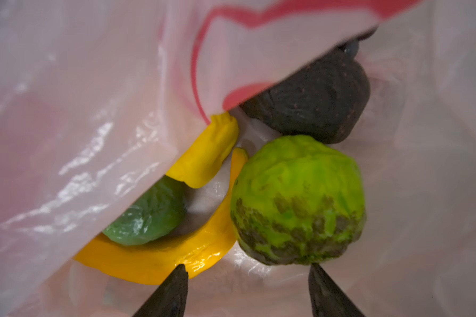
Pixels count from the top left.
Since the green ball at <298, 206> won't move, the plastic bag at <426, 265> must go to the left in the image to meet it.
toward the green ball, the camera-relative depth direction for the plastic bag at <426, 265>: closer
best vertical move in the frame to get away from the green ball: down
